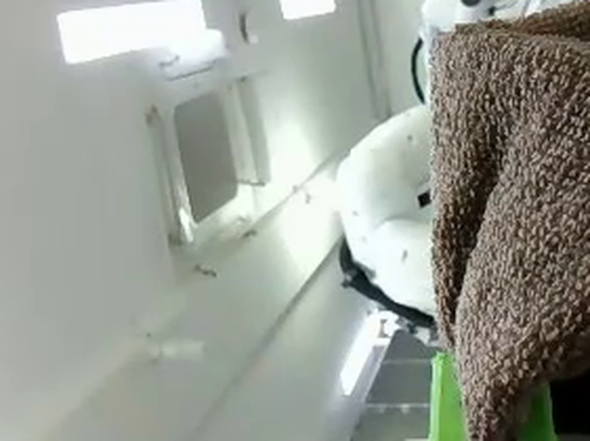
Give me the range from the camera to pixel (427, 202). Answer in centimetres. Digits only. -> 99.4
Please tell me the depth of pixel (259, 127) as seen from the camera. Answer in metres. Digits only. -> 3.911
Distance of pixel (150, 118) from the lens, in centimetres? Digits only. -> 293.2
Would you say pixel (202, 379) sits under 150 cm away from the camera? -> No
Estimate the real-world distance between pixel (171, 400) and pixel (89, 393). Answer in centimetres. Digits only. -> 53.1
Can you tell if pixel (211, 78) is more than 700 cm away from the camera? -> No
